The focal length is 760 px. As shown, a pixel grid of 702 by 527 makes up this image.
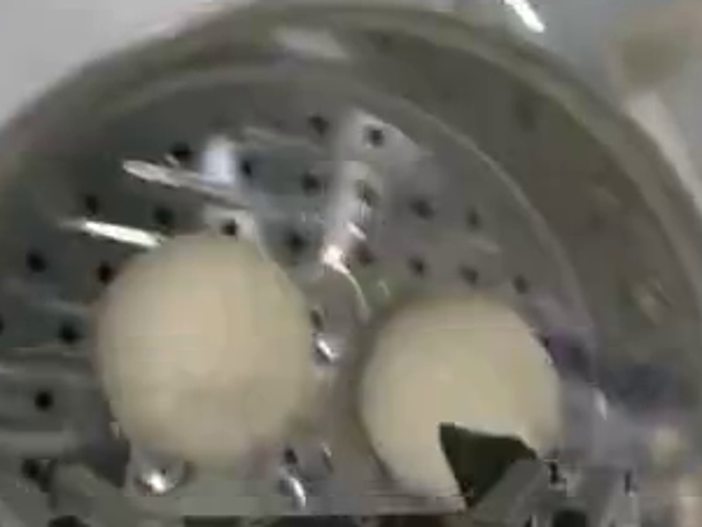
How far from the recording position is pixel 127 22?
1.266 feet

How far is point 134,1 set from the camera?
1.273 feet

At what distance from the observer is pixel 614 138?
277mm

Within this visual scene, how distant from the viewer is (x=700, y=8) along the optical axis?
56.7 centimetres

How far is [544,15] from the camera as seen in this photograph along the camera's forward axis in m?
0.517

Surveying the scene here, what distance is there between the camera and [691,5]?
56.4 centimetres

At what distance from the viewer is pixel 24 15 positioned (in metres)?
0.365
